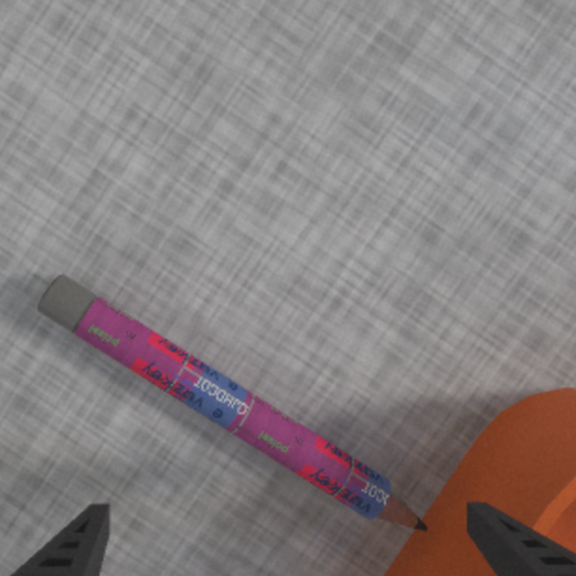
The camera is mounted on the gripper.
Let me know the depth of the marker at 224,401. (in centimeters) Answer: 18.5 centimeters
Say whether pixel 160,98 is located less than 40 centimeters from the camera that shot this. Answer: yes
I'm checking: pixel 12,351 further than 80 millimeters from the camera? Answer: yes
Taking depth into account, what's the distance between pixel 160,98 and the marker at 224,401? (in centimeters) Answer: 9.5 centimeters
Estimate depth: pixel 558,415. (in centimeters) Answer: 19.4 centimeters
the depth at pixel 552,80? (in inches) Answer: 7.7 inches
